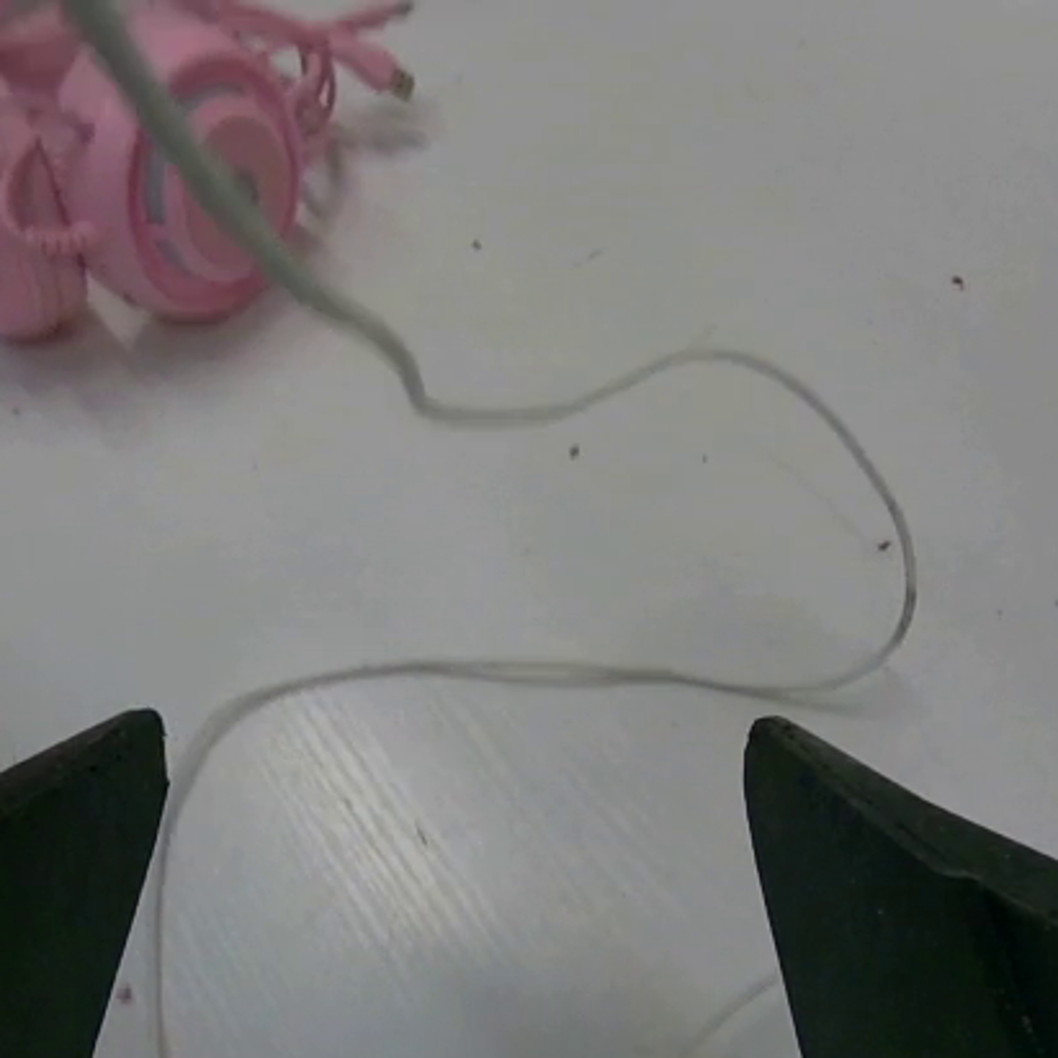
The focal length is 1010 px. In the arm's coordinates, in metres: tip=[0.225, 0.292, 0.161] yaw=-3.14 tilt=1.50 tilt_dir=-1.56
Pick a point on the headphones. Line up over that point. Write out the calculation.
Headphones: at (21, 181)
Spot straight below the gripper: (508, 1003)
Gap right in the picture ≈ -0.158 m
Gap up in the picture ≈ 0.242 m
Picture right, in the arm's axes = (cos(yaw), sin(yaw)) = (cos(-3.14), sin(-3.14)) = (-1.000, -0.002)
Picture up, in the arm's axes = (-sin(yaw), cos(yaw)) = (0.002, -1.000)
Move = gap right × picture right + gap up × picture up = -0.158 × (-1.000, -0.002) + 0.242 × (0.002, -1.000) = (0.158, -0.242) m
New position = tip + move = (0.225, 0.292) + (0.158, -0.242) = (0.383, 0.050) m
Length of the move = √(0.158² + (-0.242)²) = 0.289 m
Lined up to begin with (within 0.02 m)? 0.289 ≥ 0.02, so no
